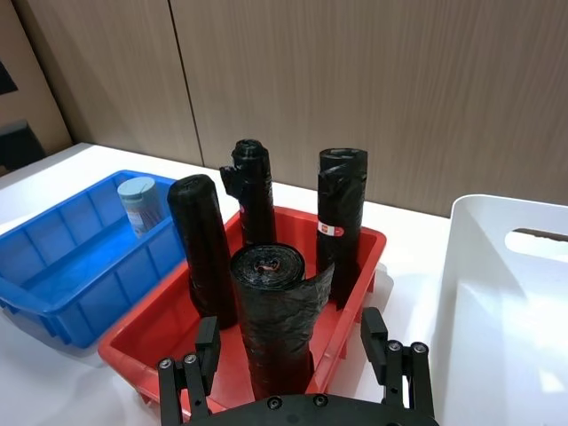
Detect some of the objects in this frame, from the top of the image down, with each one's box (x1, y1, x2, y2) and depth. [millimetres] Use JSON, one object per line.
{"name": "cylindrical container", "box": [220, 139, 276, 245], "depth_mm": 364}
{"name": "black plastic bag roll", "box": [317, 148, 367, 309], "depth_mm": 315}
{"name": "blue plastic bin", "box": [0, 170, 185, 348], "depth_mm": 466}
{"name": "cylindrical container", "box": [168, 175, 237, 328], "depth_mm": 283}
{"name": "cylindrical container", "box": [117, 177, 164, 237], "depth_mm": 457}
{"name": "white plastic bin", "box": [430, 195, 568, 426], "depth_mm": 327}
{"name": "red plastic bin", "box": [99, 208, 386, 412], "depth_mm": 333}
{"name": "black plastic bag roll", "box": [231, 244, 334, 399], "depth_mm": 198}

